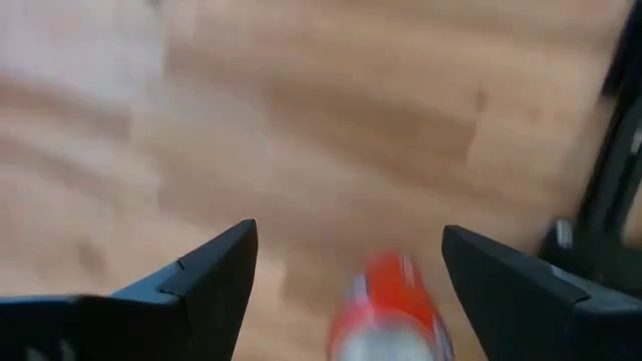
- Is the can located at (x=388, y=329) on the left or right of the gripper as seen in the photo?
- Right
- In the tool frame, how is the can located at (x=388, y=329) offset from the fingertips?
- 1.9 cm to the right; 6.3 cm down; 2.3 cm forward
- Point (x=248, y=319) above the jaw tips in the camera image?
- No
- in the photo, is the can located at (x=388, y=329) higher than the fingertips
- No
